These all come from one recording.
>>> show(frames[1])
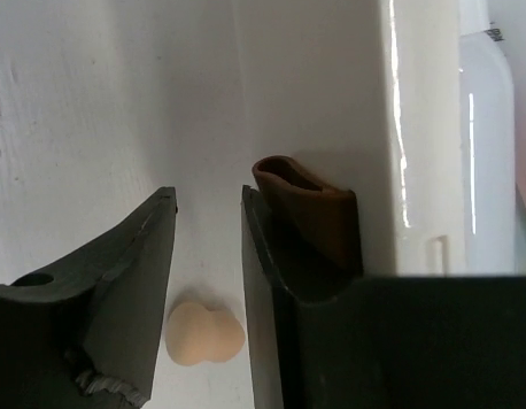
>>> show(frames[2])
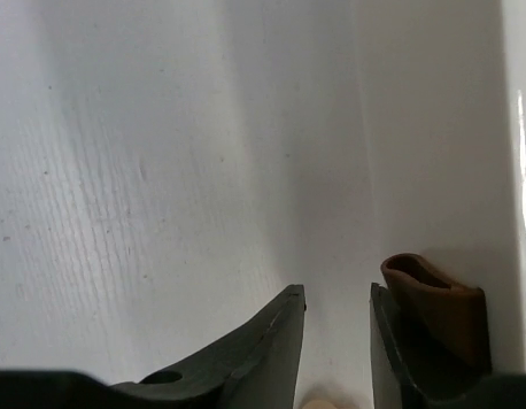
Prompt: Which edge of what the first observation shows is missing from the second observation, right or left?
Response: Right.

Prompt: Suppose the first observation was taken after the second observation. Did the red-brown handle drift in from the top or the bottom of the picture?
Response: The bottom.

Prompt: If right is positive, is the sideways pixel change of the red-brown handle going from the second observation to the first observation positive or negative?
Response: Negative.

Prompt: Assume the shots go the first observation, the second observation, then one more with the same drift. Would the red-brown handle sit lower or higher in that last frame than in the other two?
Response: Lower.

